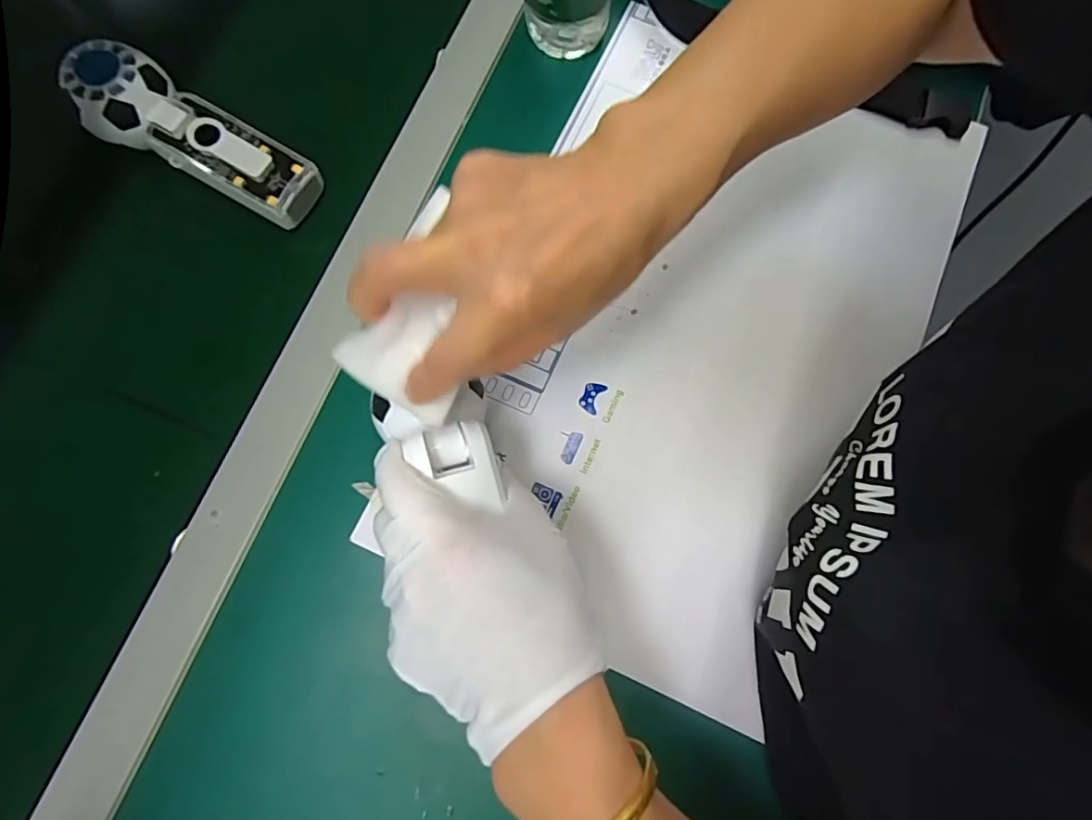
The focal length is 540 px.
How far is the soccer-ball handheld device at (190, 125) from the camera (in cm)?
36.0
